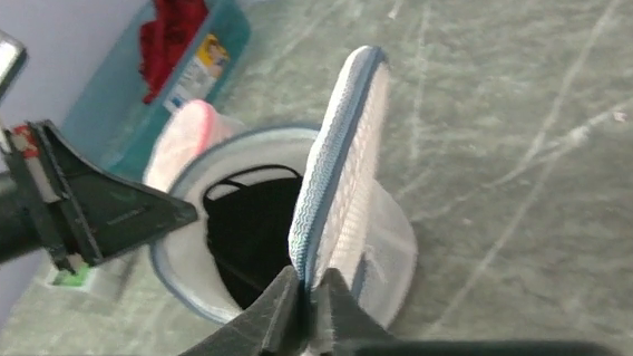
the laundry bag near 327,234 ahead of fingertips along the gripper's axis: 0.6 centimeters
